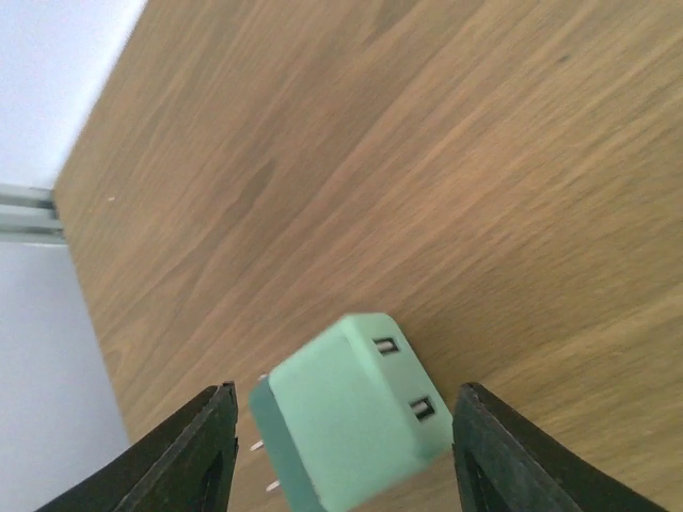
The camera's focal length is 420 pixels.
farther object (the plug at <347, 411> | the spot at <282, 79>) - the spot at <282, 79>
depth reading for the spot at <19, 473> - 21 cm
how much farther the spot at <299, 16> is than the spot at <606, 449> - 6 cm
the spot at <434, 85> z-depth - 12 cm
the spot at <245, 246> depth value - 16 cm
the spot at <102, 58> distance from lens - 25 cm
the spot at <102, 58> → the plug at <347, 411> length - 26 cm
